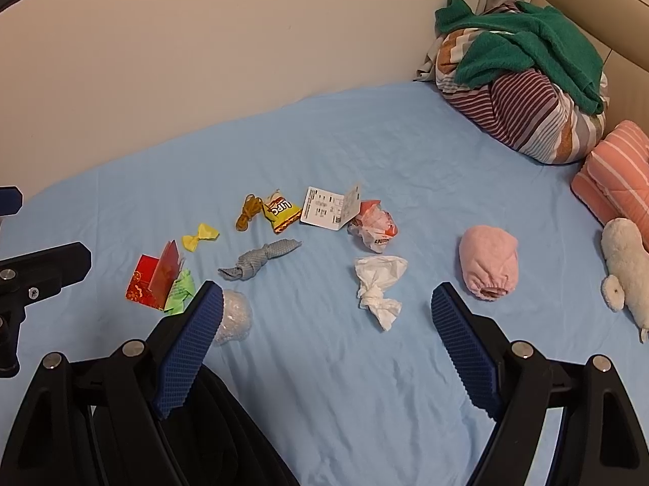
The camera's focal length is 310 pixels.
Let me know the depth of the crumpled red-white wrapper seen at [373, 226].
50.0 cm.

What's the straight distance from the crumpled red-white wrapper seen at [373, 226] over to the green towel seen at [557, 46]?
I'd say 74.9 cm.

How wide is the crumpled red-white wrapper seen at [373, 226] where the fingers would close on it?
Looks like 6.7 cm.

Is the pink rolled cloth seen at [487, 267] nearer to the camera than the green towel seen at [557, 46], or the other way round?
The pink rolled cloth is nearer the lens.

